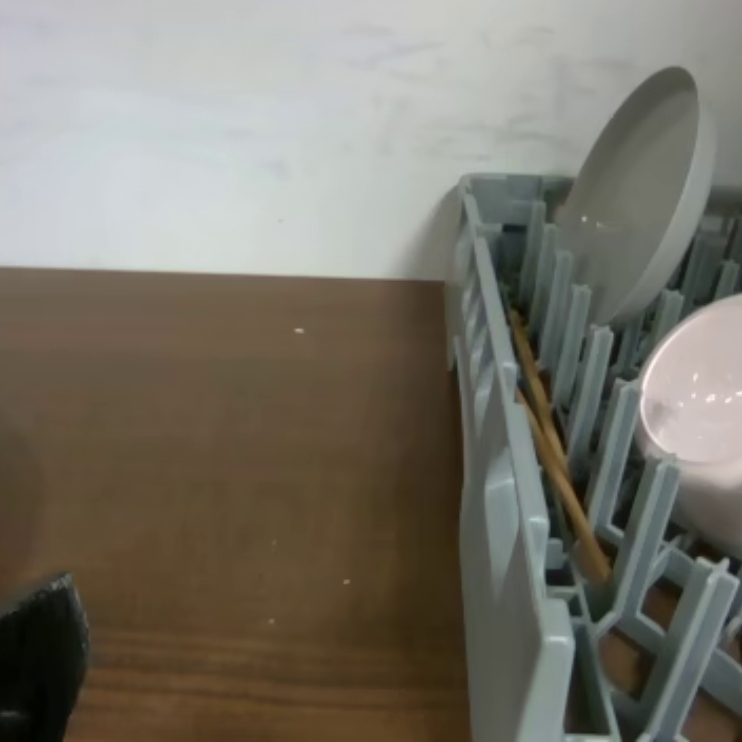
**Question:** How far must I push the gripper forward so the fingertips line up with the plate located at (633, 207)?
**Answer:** Approx. 0.353 metres

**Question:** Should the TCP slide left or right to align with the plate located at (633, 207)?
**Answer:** Right

